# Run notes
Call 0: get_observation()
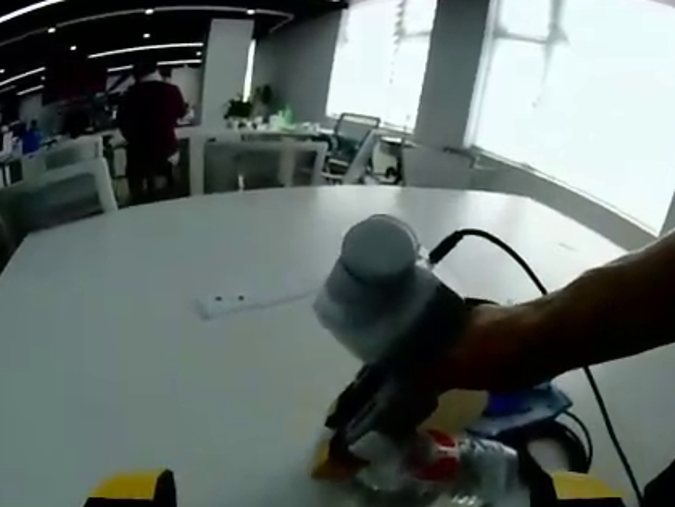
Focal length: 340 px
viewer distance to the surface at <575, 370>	35 cm
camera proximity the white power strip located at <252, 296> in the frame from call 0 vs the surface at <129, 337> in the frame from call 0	the surface at <129, 337> in the frame from call 0
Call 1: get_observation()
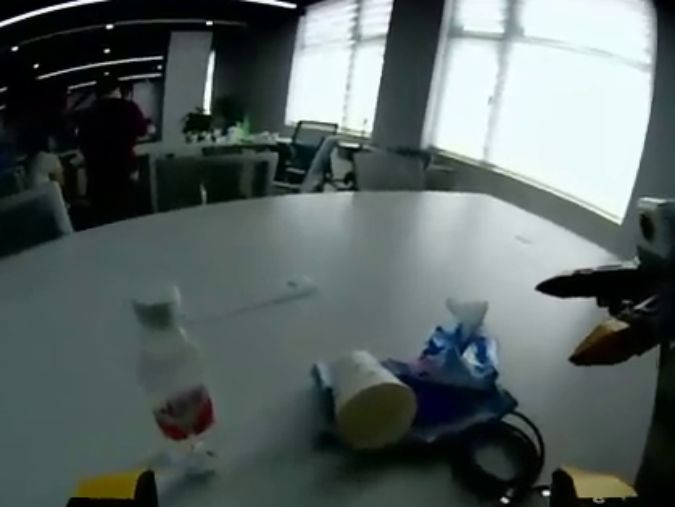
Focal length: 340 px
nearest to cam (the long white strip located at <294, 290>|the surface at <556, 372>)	the surface at <556, 372>
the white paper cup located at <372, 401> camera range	26 cm
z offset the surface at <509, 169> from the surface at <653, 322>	222 cm
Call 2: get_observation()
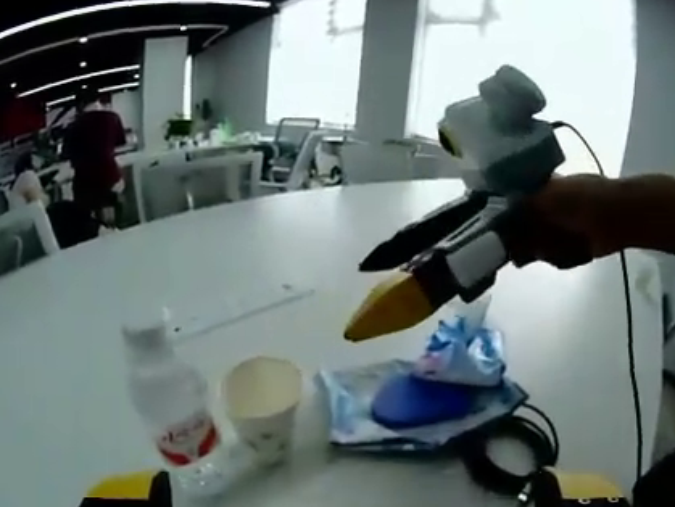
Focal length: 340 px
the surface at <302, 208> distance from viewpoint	89 cm
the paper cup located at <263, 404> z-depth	24 cm
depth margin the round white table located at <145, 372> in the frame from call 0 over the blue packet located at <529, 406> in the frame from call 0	5 cm
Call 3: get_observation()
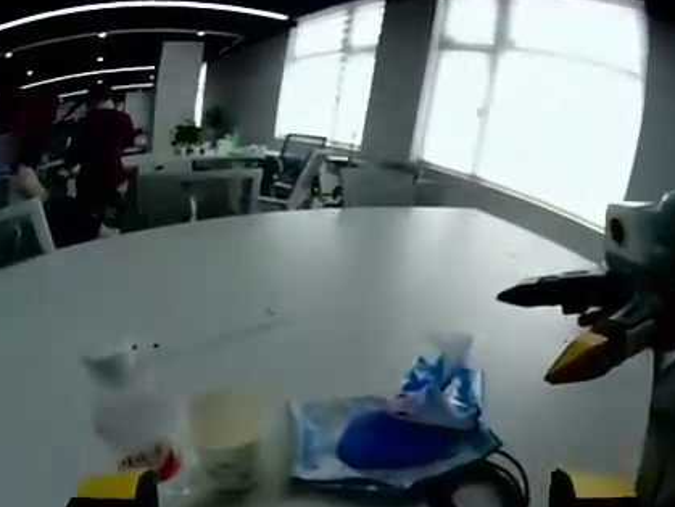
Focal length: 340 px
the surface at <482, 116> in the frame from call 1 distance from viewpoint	251 cm
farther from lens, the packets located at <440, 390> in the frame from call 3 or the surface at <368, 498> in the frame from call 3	the packets located at <440, 390> in the frame from call 3
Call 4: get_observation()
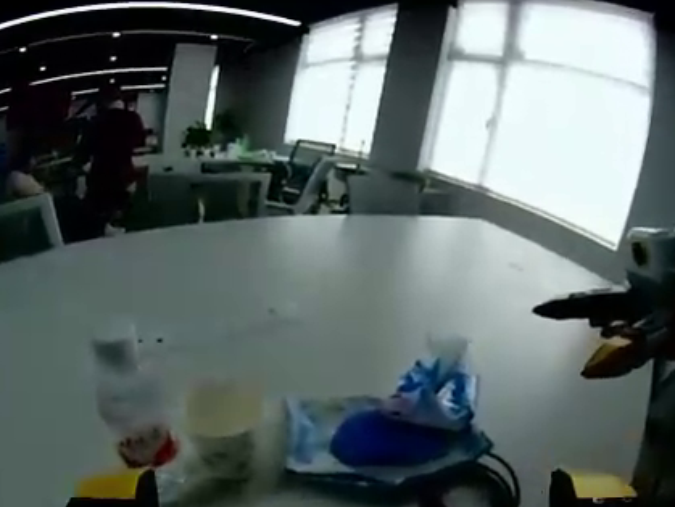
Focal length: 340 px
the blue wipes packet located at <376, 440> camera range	30 cm
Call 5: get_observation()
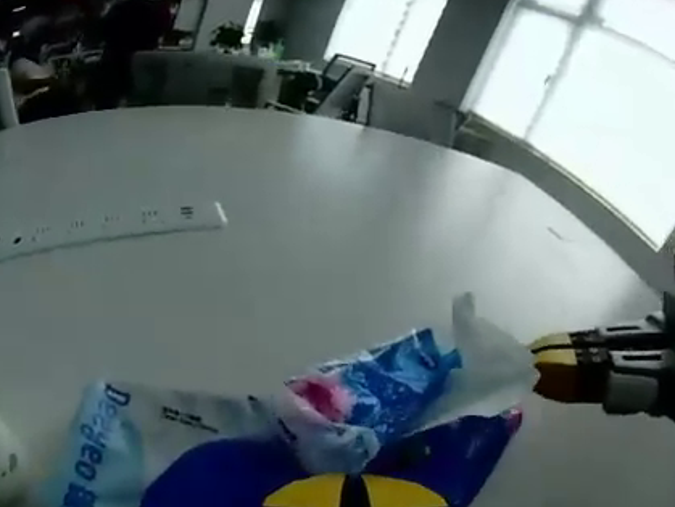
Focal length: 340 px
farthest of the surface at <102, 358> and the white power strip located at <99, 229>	the white power strip located at <99, 229>
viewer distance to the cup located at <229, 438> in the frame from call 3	23 cm
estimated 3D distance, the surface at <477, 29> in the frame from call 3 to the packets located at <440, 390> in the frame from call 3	301 cm
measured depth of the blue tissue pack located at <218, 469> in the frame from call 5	14 cm
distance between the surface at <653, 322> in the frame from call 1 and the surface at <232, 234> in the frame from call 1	71 cm
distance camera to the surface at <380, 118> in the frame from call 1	329 cm
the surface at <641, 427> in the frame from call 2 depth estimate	27 cm
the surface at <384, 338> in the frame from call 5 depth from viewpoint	26 cm
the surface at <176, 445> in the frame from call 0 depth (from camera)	26 cm
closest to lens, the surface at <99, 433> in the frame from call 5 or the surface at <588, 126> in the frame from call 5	the surface at <99, 433> in the frame from call 5
